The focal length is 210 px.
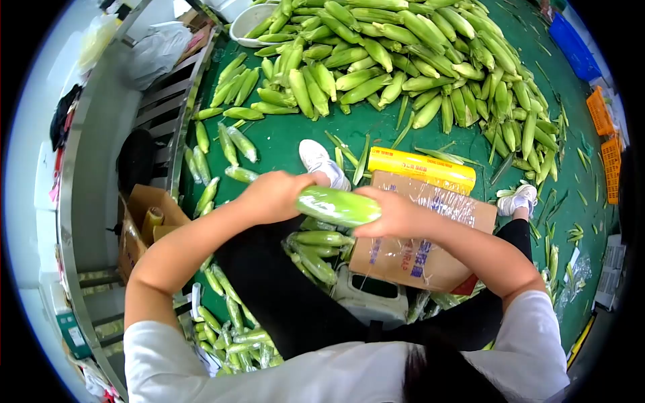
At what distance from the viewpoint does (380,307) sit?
0.473 m

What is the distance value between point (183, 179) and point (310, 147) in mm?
761

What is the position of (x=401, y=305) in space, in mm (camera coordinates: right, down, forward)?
(235, 309, 501)

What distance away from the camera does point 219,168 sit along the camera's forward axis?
94.8 cm

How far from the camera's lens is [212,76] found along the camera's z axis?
102.9 centimetres

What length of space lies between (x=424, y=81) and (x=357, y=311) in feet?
2.543

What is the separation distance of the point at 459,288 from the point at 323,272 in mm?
454

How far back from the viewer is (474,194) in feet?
2.273

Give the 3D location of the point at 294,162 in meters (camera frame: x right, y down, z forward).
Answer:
(-0.105, -0.147, 0.850)

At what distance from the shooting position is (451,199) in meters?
0.522

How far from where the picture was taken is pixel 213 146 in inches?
38.02

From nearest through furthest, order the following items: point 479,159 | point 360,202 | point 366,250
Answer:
point 360,202 < point 366,250 < point 479,159

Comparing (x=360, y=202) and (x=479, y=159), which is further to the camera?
(x=479, y=159)

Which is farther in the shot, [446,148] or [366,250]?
[446,148]

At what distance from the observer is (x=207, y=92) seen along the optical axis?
1.030 m

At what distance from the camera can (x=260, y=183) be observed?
31.3 cm

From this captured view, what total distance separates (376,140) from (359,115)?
0.427 feet

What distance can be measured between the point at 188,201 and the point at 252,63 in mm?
882

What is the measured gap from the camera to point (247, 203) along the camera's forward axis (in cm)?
29.6

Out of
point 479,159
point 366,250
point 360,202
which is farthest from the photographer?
point 479,159

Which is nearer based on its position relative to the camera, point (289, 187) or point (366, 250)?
point (289, 187)

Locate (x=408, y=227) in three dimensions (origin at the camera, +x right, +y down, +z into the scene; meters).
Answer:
(0.127, 0.043, 0.276)

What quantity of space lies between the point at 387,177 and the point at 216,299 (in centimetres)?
102.7
